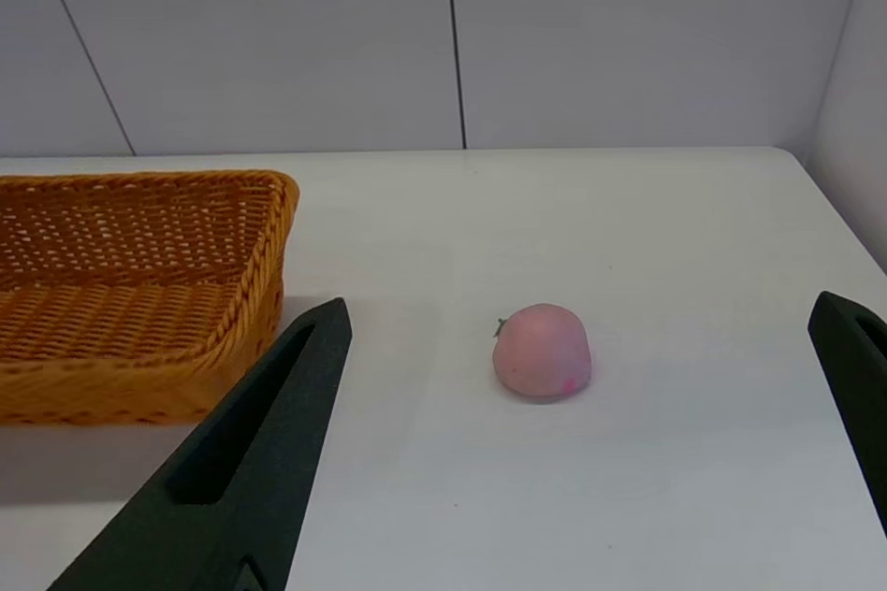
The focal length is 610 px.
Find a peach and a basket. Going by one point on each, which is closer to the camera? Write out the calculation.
Peach: at (541, 350), depth: about 33.9 cm
Basket: at (102, 281), depth: about 45.1 cm
Depths: 33.9 < 45.1
Closer: peach
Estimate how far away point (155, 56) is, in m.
0.622
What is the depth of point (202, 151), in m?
0.688
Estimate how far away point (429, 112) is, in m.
0.655
